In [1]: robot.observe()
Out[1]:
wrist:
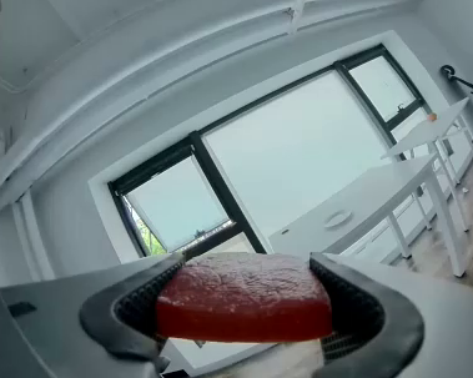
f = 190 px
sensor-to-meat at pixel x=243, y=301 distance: 7.3 centimeters
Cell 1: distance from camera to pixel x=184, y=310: 7.2 centimeters
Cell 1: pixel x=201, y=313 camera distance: 7.1 centimeters
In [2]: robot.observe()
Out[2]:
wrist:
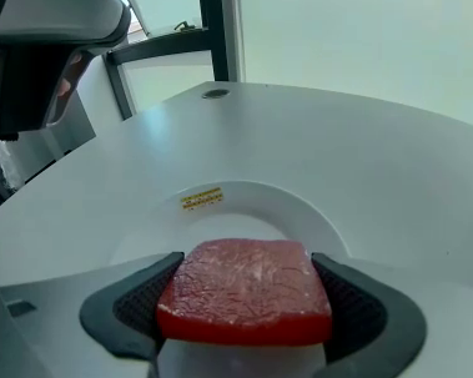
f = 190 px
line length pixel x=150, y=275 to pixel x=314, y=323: 6.6 centimeters
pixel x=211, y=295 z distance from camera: 7.3 centimeters
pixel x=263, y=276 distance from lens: 7.8 centimeters
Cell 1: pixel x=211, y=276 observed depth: 9.0 centimeters
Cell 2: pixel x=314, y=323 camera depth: 6.2 centimeters
